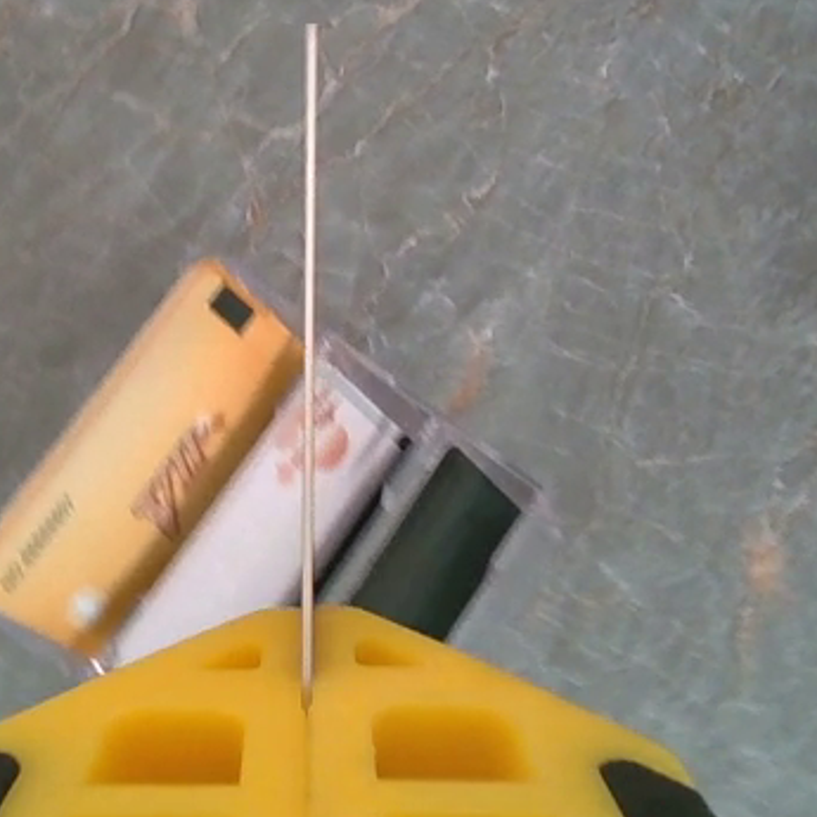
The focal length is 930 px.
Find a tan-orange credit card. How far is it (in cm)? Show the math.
Location: (93, 526)
Opposite edges: (20, 622), (261, 306)
Apparent size = sqrt((261 - 20)**2 + (622 - 306)**2) = 397 px
Real size ~ 9.4 cm
Depth = focal length * real size / apparent size = 930 * 9.4 / 397 = 22.0 cm
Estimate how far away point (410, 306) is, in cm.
29.6
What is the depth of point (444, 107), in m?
0.316
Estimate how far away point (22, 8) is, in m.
0.334
